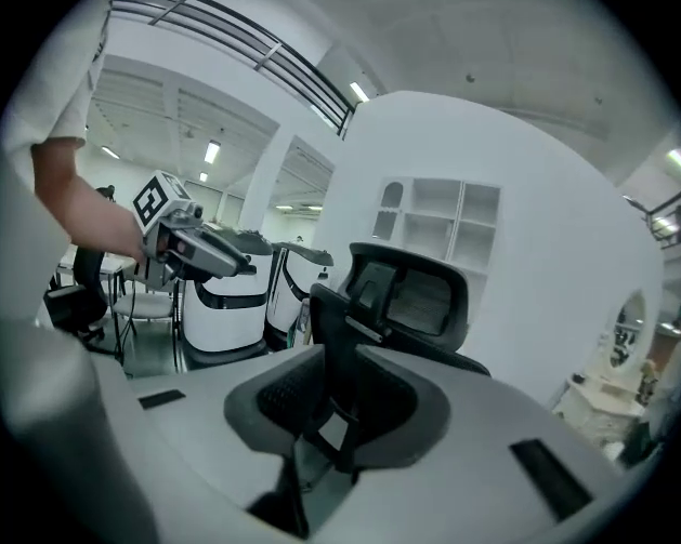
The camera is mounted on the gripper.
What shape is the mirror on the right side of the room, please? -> The mirror is oval.
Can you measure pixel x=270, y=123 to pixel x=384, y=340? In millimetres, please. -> About 2296 mm.
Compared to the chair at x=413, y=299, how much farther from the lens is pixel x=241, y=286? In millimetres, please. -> About 673 mm.
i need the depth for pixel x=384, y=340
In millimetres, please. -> About 288 mm.
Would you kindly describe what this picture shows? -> A wide-angle view from a gripper shows a bright indoor room with a black office chair, white rounded machines, white built-in shelves, and a person's arm holding a device with a black-and-white marker cube on it.
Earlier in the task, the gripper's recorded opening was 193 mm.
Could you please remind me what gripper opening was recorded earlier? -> The recorded gripper opening was 193 mm.
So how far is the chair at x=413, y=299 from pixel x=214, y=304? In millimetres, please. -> About 1073 mm.
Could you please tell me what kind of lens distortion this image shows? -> Strong fisheye distortion
